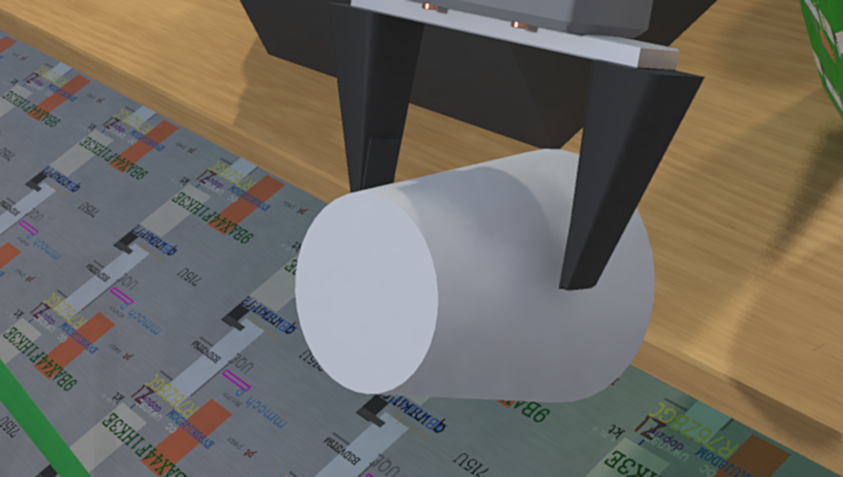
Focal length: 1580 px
What's the camera's distance to the cup at 469,287?
A: 73.3 centimeters B: 42.7 centimeters C: 125.9 centimeters D: 216.0 centimeters
B
Between the cup at 469,287 and pixel 393,229, what's the distance (centimetres)?
2.6 centimeters
In three-dimensional space, how far apart are pixel 30,332 and pixel 332,0?
A: 39.4 centimeters B: 75.6 centimeters C: 145.1 centimeters
C
